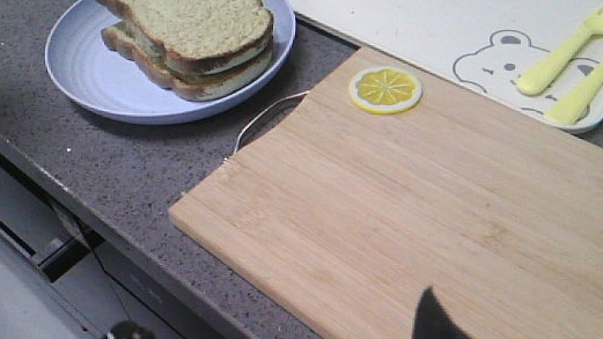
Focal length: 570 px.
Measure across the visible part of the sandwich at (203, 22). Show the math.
Real size ≈ 14.1 cm
Endpoints: (118, 53), (261, 2)
Size in pixels = √((261 - 118)² + (53 - 2)²) = 152 px
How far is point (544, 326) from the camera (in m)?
0.328
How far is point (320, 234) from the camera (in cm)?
38.1
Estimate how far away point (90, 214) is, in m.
0.435
